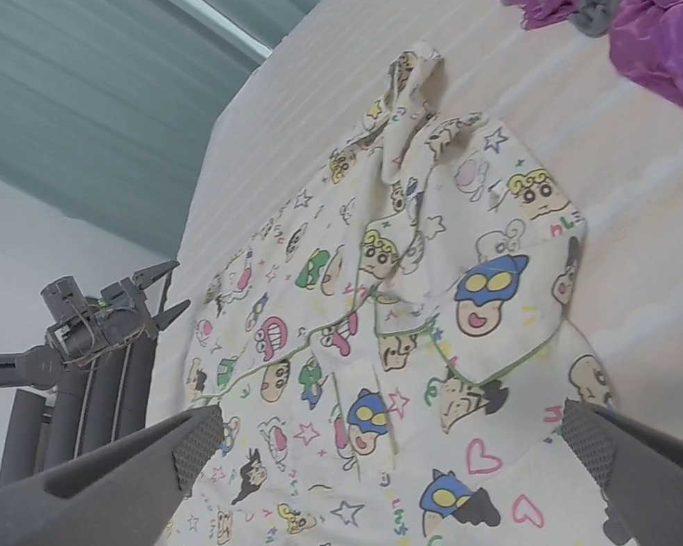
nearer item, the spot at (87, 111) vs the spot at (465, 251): The spot at (465, 251)
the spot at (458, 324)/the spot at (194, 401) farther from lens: The spot at (194, 401)
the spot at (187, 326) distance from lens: 682 millimeters
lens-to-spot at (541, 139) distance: 242 millimeters
